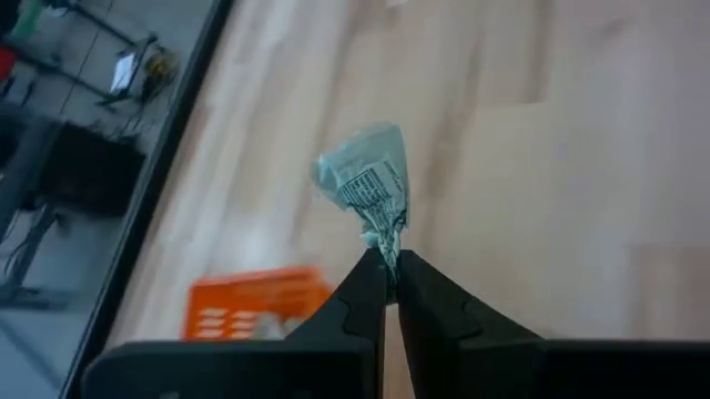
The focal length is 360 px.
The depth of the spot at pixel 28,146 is 79.5 inches.
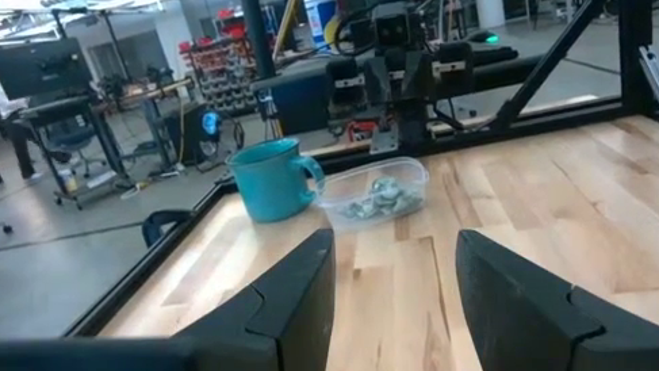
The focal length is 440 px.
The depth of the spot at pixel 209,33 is 169.4 inches.
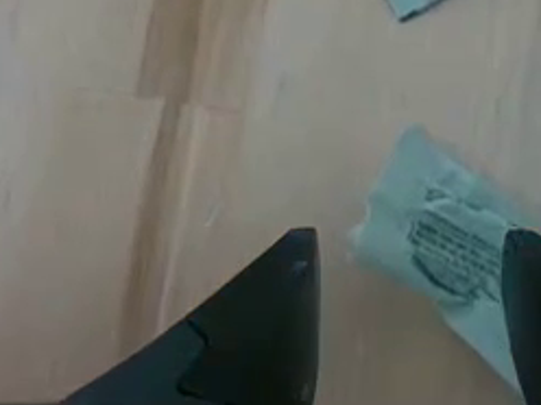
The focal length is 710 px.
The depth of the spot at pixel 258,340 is 2.8 inches.
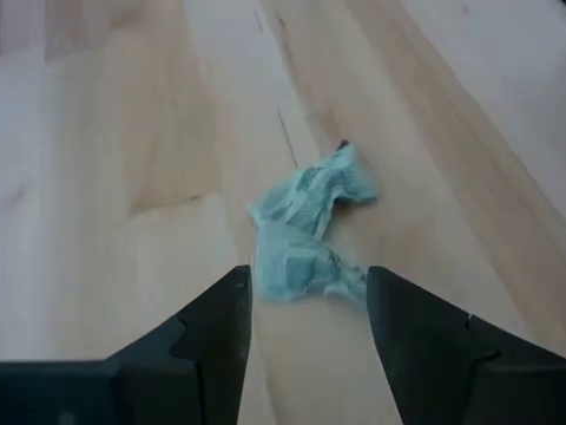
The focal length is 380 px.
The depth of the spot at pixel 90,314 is 5.9 inches.
